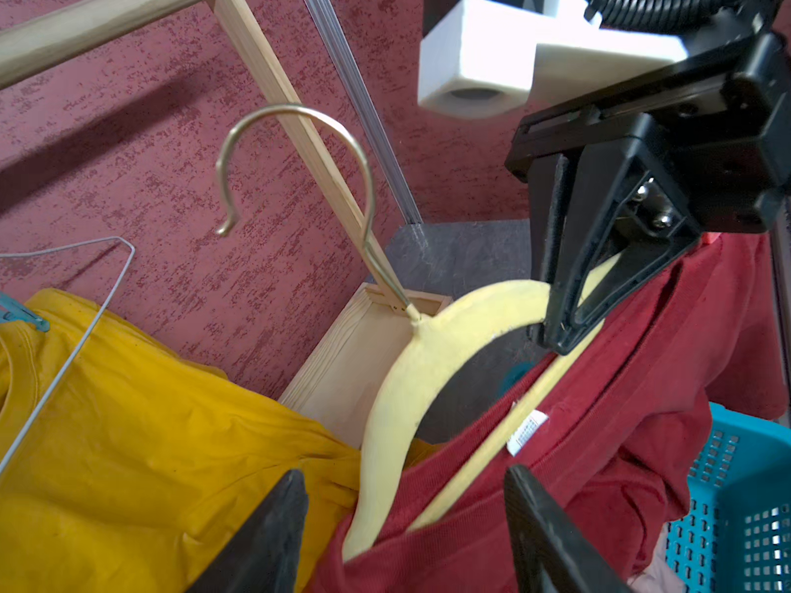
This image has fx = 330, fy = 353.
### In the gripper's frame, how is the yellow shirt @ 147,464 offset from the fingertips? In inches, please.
left by 12 in, down by 10 in and forward by 8 in

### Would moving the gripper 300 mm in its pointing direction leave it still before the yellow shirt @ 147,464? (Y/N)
N

